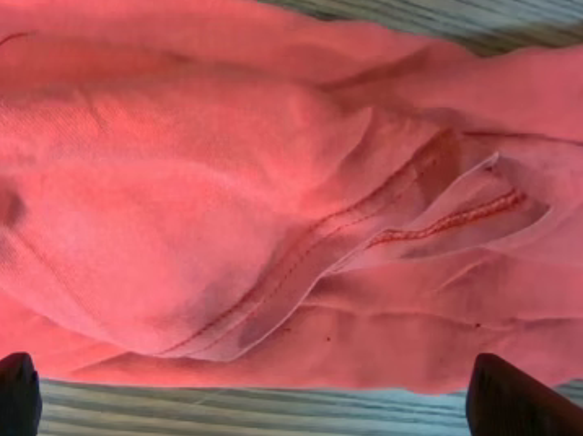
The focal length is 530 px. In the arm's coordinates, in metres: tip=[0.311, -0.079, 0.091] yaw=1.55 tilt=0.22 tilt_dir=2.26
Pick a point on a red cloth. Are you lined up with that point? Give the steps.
Red cloth: pixel (157, 183)
Spot straight below the gripper: (207, 203)
Offset right in the image ~ -0.016 m
Offset up in the image ~ 0.015 m
Image right, in the arm's axes = (cos(yaw), sin(yaw)) = (cos(1.55), sin(1.55)) = (0.021, 1.000)
Image up, in the arm's axes = (-sin(yaw), cos(yaw)) = (-1.000, 0.021)
Move = offset right * image right + offset up * image up = -0.016 * (0.021, 1.000) + 0.015 * (-1.000, 0.021) = (-0.015, -0.016) m
Target = tip + move = (0.311, -0.079) + (-0.015, -0.016) = (0.296, -0.095) m
Distance to move = sqrt((-0.015)**2 + (-0.016)**2) = 0.022 m
Lined up (within 0.02 m)? 0.022 >= 0.02, so no
